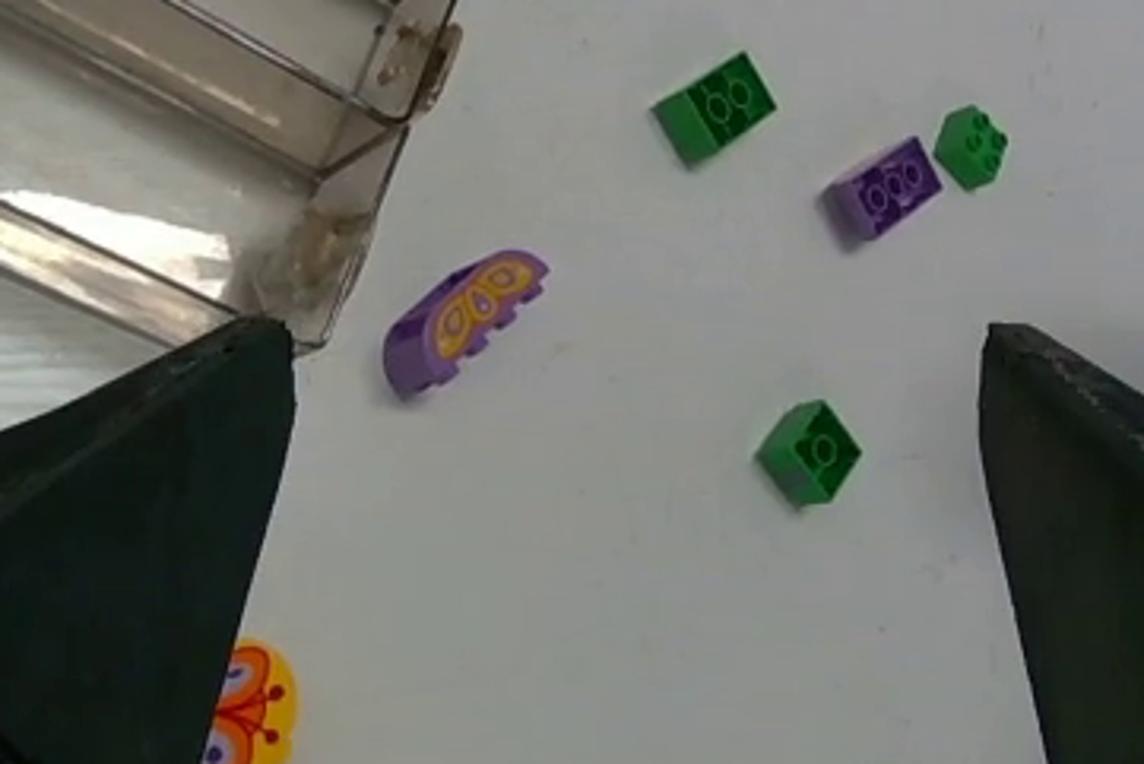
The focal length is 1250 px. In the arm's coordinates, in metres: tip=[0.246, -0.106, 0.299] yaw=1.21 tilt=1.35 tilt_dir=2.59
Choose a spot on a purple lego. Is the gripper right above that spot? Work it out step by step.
Purple lego: pixel (476, 299)
Where the gripper would land: (22, 563)
Error right in the image ≈ 0.122 m
Error up in the image ≈ 0.096 m
Image right, in the arm's axes = (cos(yaw), sin(yaw)) = (cos(1.21), sin(1.21)) = (0.353, 0.936)
Image up, in the arm's axes = (-sin(yaw), cos(yaw)) = (-0.936, 0.353)
Move = error right × image right + error up × image up = 0.122 × (0.353, 0.936) + 0.096 × (-0.936, 0.353) = (-0.047, 0.148) m
Goal = tip + move = (0.246, -0.106) + (-0.047, 0.148) = (0.199, 0.042) m
Length of the move = √((-0.047)² + 0.148²) = 0.155 m
Lined up (within 0.02 m)? 0.155 ≥ 0.02, so no
